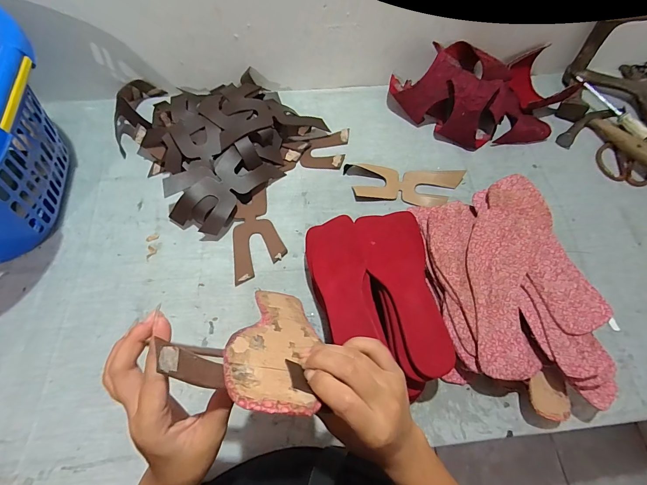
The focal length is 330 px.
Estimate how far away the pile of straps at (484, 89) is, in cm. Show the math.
Opposite edges: (391, 76), (580, 87)
Actual span ≈ 37.6 cm
Span in pixels = sqrt((580 - 391)^2 + (87 - 76)^2) = 189 px
Distance = focal length * actual span / span in pixels = 330 * 37.6 / 189 = 65.7 cm
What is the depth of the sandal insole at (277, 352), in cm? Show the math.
Opposite edges: (271, 291), (271, 413)
Actual span ≈ 11.6 cm
Span in pixels = 413 - 291 = 122 px
Distance = focal length * actual span / span in pixels = 330 * 11.6 / 122 = 31.4 cm
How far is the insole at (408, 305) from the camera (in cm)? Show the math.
Opposite edges: (383, 215), (430, 380)
Actual span ≈ 23.8 cm
Span in pixels = sqrt((430 - 383)^2 + (380 - 215)^2) = 172 px
Distance = focal length * actual span / span in pixels = 330 * 23.8 / 172 = 45.7 cm
